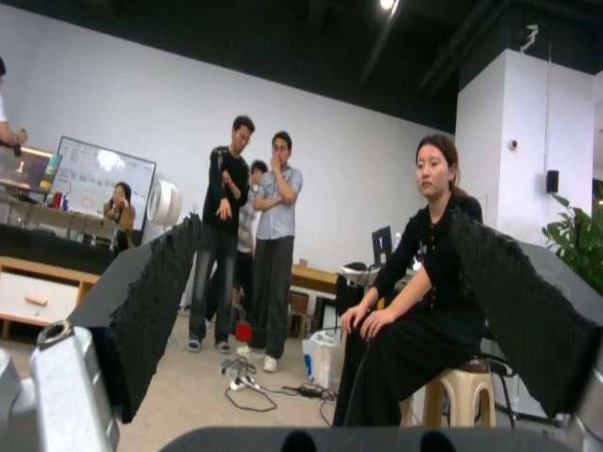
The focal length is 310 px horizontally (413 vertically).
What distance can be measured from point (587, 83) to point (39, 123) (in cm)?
787.2

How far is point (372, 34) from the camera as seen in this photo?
5.576 metres

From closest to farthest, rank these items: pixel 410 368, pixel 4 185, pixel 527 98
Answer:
pixel 410 368, pixel 4 185, pixel 527 98

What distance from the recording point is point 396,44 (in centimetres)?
559.5

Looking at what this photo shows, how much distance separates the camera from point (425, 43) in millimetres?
5537

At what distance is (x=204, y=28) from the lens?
17.396ft

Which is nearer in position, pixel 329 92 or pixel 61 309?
pixel 61 309

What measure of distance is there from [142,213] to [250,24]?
301.4cm

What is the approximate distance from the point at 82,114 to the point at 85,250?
12.155ft

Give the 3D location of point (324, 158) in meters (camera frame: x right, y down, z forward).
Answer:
(0.396, -0.865, 5.278)

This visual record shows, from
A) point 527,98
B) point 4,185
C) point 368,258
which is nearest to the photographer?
point 4,185

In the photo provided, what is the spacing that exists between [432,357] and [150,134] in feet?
16.798

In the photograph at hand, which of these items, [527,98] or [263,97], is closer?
[527,98]

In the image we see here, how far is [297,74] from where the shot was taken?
17.657 feet

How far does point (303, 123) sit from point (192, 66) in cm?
203.3

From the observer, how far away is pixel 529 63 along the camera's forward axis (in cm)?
389.7

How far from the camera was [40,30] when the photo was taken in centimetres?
506.6

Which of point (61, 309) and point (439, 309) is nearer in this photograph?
point (439, 309)

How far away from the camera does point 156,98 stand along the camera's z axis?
514.4 cm

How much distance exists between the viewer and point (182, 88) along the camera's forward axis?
17.082ft

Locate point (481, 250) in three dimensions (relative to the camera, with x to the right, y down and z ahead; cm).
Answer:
(6.1, 0.6, 10.4)

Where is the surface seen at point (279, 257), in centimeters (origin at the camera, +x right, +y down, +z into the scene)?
(-18.5, 20.0, 262.8)

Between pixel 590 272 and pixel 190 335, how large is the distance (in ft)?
12.378
